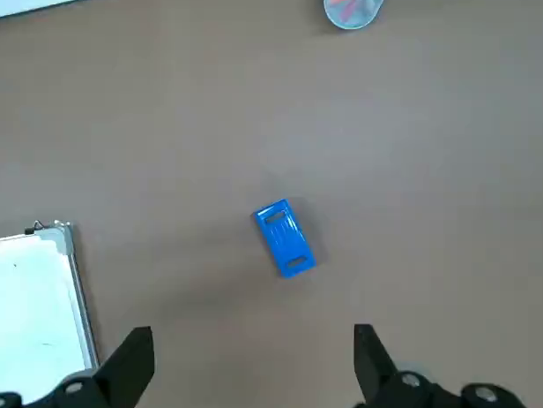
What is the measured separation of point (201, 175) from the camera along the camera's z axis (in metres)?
0.526

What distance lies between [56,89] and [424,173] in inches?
22.78

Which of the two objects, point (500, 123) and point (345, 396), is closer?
point (500, 123)

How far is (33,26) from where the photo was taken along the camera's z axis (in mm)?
529

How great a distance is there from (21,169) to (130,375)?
56.3 cm

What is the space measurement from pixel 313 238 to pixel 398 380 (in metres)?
0.427

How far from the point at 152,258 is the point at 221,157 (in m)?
0.194

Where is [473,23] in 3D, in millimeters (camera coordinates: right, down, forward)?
(292, -260, 488)

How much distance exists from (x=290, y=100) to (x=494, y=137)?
306 millimetres

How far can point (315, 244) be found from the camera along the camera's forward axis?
1.711ft

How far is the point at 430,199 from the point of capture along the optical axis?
0.507m

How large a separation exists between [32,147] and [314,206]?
45.4 centimetres

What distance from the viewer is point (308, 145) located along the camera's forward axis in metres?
0.513

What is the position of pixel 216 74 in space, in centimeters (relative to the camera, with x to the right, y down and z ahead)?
(-8.3, -19.5, 51.6)

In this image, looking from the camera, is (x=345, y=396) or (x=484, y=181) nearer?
(x=484, y=181)

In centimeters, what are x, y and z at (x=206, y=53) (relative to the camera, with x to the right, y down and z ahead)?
(-9.8, -22.6, 51.5)

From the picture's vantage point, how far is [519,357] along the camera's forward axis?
0.512 metres

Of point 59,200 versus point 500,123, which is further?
point 59,200

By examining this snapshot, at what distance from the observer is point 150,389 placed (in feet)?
1.812

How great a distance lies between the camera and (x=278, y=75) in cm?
51.0

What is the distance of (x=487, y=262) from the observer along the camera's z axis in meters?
0.507
